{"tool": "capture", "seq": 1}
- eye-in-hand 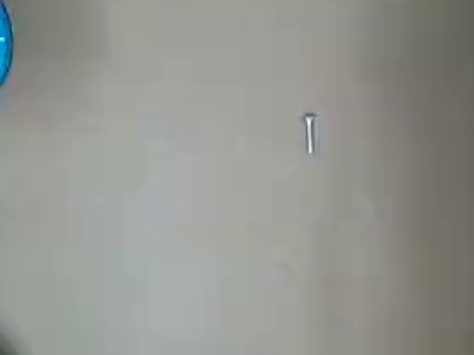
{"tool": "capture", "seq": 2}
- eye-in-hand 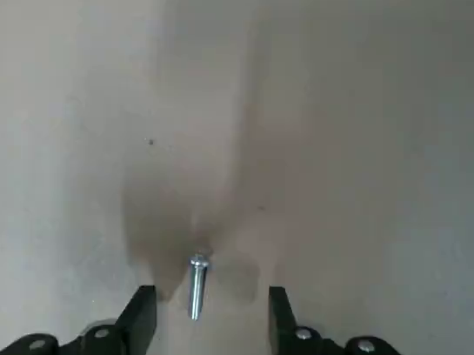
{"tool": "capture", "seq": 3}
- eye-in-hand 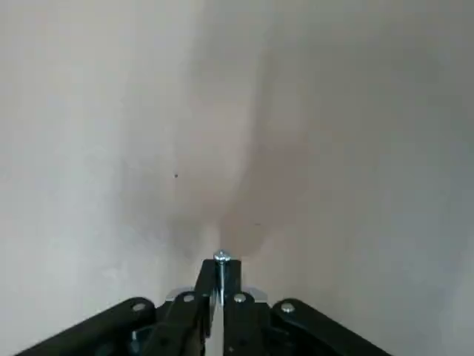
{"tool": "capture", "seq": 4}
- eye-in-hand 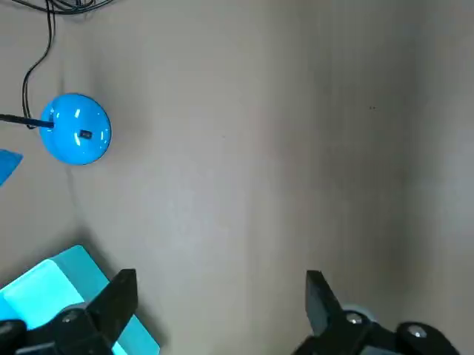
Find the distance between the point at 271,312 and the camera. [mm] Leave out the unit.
633
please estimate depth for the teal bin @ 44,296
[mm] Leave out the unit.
623
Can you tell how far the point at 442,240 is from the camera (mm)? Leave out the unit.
602
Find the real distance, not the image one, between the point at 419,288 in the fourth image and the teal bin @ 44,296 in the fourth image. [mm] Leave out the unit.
817
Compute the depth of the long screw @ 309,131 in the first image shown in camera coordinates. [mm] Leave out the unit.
579
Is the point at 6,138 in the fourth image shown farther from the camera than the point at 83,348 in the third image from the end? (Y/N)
Y
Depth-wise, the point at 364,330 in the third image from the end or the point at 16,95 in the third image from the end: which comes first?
point at 16,95 in the third image from the end
